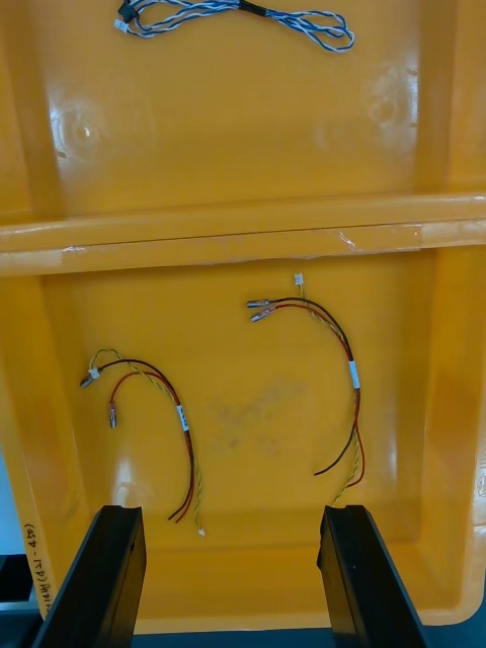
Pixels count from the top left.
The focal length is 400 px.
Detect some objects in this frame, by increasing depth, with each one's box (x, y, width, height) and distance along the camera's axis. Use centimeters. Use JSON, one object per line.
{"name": "blue white twisted cable", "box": [114, 0, 240, 54], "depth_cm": 25.7}
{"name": "yellow plastic tray", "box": [0, 0, 486, 632], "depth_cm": 28.6}
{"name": "red black wire harness", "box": [247, 297, 119, 191], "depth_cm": 30.8}

